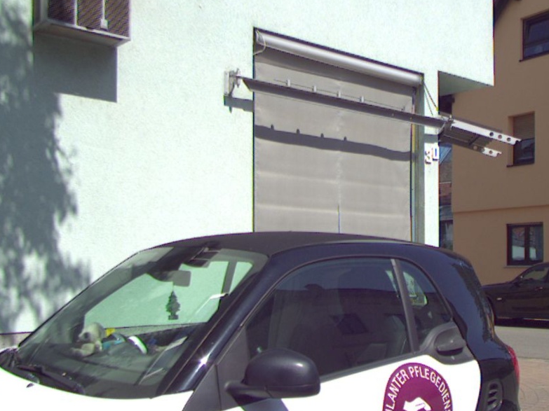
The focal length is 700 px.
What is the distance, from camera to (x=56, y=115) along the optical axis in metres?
5.52

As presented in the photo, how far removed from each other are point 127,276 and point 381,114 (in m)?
5.16

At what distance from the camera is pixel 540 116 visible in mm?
19833

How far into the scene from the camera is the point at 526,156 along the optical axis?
24.2 metres

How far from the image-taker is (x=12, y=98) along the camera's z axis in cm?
531

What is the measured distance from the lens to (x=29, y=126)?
538 cm

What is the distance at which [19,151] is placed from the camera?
534 cm

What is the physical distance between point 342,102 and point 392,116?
104 centimetres

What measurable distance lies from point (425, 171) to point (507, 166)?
44.9ft

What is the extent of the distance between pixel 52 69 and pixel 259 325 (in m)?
2.94

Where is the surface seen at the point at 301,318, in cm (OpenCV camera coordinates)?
(14, 56, 356)

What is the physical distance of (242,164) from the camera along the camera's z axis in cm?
653

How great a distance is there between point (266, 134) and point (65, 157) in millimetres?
2089

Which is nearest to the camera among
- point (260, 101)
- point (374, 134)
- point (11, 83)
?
point (11, 83)

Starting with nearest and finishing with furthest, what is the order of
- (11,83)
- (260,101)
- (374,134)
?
(11,83) → (260,101) → (374,134)

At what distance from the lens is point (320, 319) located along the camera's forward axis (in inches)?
140

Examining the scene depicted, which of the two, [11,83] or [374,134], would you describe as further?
[374,134]

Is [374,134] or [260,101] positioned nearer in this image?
[260,101]

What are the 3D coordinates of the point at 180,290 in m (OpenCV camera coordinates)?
(-0.39, 0.34, 2.90)

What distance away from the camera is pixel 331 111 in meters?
7.42

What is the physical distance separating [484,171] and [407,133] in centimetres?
1423

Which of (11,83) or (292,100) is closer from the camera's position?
(11,83)

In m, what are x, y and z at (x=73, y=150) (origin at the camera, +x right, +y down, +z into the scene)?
(-1.56, -0.41, 5.58)
